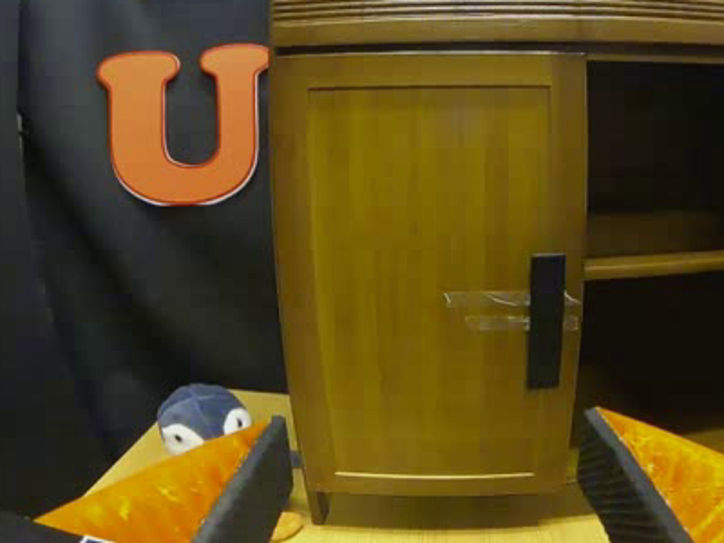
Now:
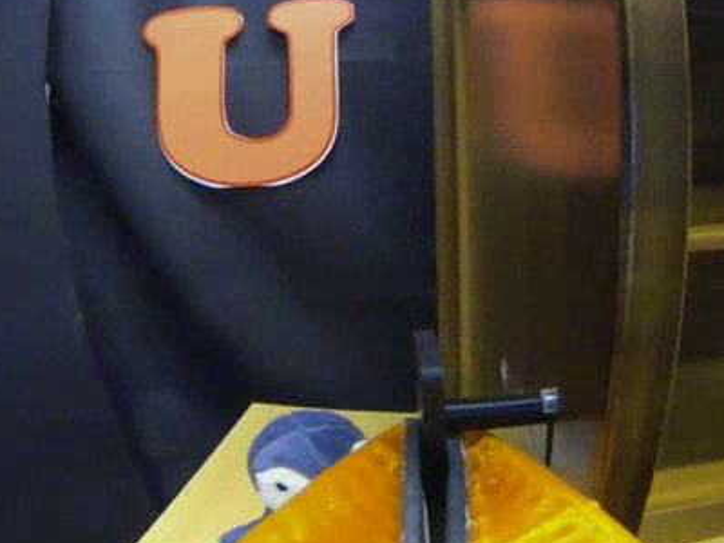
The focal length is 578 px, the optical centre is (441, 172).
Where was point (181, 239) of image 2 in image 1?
[132, 249]
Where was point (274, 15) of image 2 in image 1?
[205, 59]
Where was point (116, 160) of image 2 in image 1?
[77, 181]
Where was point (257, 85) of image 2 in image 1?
[192, 120]
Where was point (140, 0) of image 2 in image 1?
[94, 44]
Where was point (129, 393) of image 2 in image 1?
[91, 375]
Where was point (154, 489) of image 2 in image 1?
[110, 456]
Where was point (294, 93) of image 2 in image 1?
[222, 126]
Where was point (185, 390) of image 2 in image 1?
[140, 374]
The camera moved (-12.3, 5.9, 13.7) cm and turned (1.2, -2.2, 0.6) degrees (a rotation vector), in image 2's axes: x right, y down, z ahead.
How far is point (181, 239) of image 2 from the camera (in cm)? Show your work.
Same point in image 1: (132, 249)
Lens distortion: too large to triangulate
Depth by eye ≈ 74.8 cm
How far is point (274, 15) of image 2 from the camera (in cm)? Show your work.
Same point in image 1: (205, 59)
Lens distortion: too large to triangulate
Depth by eye ≈ 74.1 cm
